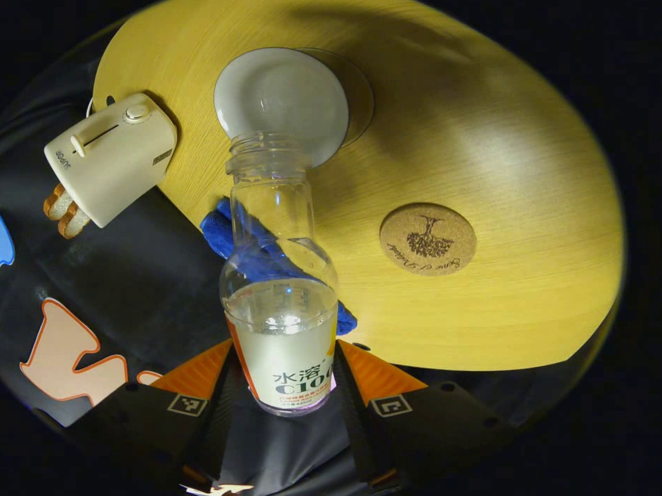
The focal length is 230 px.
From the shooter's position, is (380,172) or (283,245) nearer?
(283,245)

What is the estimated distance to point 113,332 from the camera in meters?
0.227

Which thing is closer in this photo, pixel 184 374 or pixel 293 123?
pixel 184 374

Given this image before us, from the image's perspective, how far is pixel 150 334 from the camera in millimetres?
284

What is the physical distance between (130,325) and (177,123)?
0.392 m

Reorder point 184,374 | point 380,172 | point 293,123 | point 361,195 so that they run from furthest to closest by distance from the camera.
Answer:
point 361,195
point 380,172
point 293,123
point 184,374

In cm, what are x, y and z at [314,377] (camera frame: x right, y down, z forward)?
(-0.6, 7.8, 10.1)

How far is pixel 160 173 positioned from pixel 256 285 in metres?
0.328

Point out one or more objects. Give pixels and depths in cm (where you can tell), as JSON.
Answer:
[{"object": "wooden table", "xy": [472, 136]}, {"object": "clear water bottle", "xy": [281, 276]}, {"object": "open teacup", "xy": [281, 101], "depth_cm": 11.5}, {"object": "round cork coaster", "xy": [428, 239], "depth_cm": 19.5}]

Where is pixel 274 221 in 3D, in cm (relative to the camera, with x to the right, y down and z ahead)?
(-2.3, -1.3, 8.9)

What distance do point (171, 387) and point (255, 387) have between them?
5.2cm

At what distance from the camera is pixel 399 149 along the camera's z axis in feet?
0.472

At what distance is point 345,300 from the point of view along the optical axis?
0.370 metres

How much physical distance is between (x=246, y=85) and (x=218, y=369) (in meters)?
0.195

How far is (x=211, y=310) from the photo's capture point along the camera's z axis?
39.5 centimetres

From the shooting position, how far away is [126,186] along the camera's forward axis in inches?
7.39

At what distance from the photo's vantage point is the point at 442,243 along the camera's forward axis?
0.626 ft

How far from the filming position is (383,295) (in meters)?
0.309
